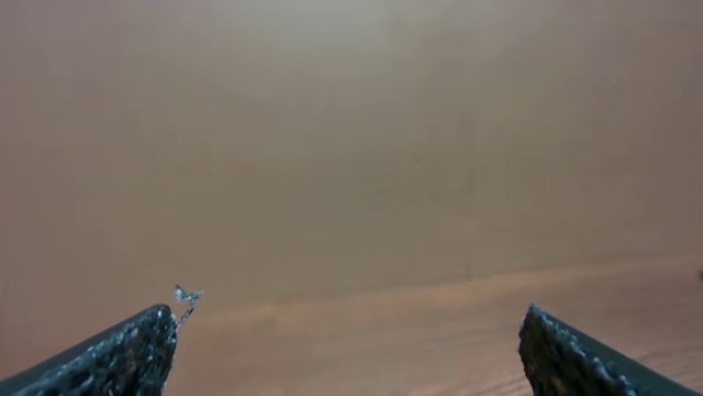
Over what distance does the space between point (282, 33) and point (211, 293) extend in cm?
45.1

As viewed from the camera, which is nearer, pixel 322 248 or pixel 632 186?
pixel 322 248

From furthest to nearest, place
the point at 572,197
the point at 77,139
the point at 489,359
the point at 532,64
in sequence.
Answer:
the point at 572,197
the point at 532,64
the point at 77,139
the point at 489,359

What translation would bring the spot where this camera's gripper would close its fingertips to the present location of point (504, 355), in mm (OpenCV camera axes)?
(199, 170, 366)

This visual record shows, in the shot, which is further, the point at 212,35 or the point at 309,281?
the point at 309,281

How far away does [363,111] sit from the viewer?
0.60 m

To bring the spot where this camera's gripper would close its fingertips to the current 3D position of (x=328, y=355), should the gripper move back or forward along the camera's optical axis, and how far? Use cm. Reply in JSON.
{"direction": "forward", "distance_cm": 39.0}

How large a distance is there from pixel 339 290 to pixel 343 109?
32.2cm

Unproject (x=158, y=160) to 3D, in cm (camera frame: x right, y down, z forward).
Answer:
(-31.1, -6.2, 57.0)

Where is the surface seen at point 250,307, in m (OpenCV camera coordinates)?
(-0.178, 0.190, 0.624)

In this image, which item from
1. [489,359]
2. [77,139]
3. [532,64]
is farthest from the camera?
[532,64]

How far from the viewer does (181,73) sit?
0.55m

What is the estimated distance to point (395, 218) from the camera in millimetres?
643

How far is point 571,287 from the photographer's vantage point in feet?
2.02

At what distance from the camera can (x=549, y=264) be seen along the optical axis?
2.312ft

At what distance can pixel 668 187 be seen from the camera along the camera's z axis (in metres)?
0.71

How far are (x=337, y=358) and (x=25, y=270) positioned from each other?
1.736 feet

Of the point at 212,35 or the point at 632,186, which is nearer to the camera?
the point at 212,35

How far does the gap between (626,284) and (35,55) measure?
3.342ft

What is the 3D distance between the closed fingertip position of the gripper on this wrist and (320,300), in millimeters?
557

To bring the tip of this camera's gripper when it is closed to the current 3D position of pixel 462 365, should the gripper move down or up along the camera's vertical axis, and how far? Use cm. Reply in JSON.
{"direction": "down", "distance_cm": 17.8}

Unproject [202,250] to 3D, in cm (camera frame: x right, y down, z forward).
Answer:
(-25.5, 8.8, 60.6)

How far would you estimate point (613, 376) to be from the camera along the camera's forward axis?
2.47 inches

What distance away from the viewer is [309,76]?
57.7cm

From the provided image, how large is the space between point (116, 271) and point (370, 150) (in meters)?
0.47

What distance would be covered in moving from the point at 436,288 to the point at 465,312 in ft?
0.29

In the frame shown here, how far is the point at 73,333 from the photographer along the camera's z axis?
1.901 feet
